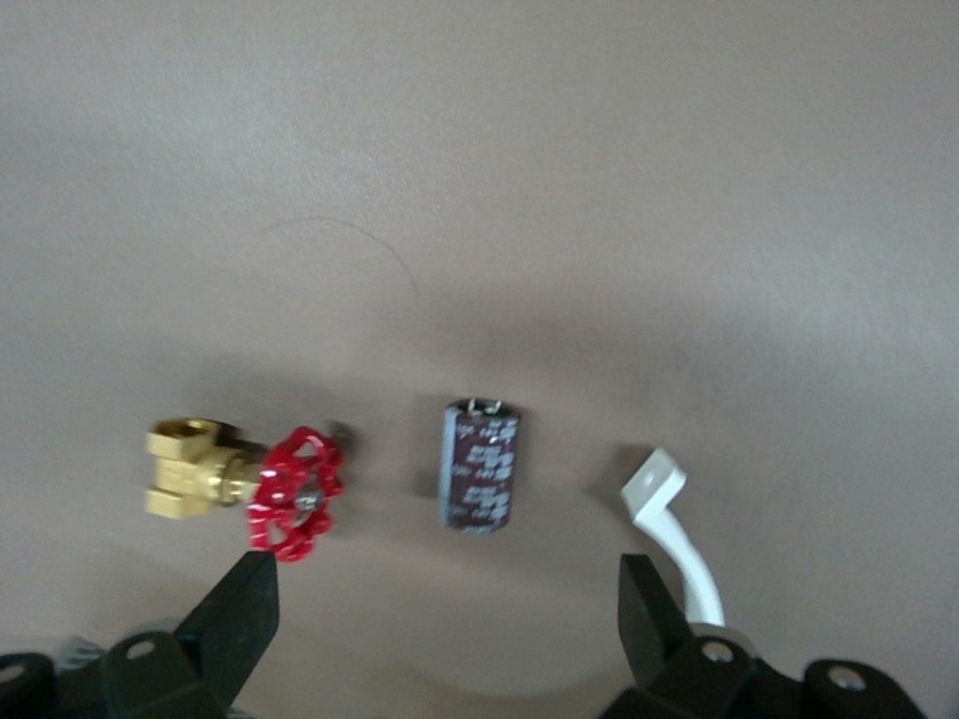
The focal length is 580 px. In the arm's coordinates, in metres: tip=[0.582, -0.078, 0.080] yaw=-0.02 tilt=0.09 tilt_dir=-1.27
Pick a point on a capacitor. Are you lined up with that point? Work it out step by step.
Capacitor: at (480, 466)
Where the gripper would land: (452, 502)
Offset right in the picture: about 0.011 m
Offset up in the picture: about 0.014 m
Picture right, in the arm's axes = (cos(yaw), sin(yaw)) = (cos(-0.02), sin(-0.02)) = (1.000, -0.020)
Picture up, in the arm's axes = (-sin(yaw), cos(yaw)) = (0.020, 1.000)
Move = offset right * picture right + offset up * picture up = 0.011 * (1.000, -0.020) + 0.014 * (0.020, 1.000) = (0.011, 0.014) m
New position = tip + move = (0.582, -0.078) + (0.011, 0.014) = (0.593, -0.064) m
Length of the move = sqrt(0.011^2 + 0.014^2) = 0.018 m
Lined up (within 0.02 m)? 0.018 < 0.02, so yes
